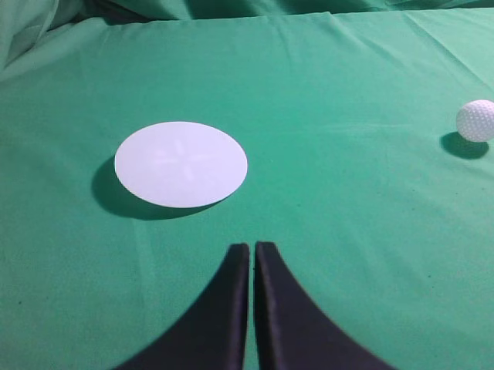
Q: By how much should the gripper move forward to bring its tips level with the ball at (475, 115)?
A: 240 mm
Q: What is the lateral distance, with direction, from the gripper tips to the round white plate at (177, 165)?
A: 65 mm to the left
Q: My fingers vs the ball at (475, 115): how far apart, left to right?
A: 202 mm to the right
Q: From the fingertips, how far forward (along the gripper axis) is the round white plate?
A: 215 mm
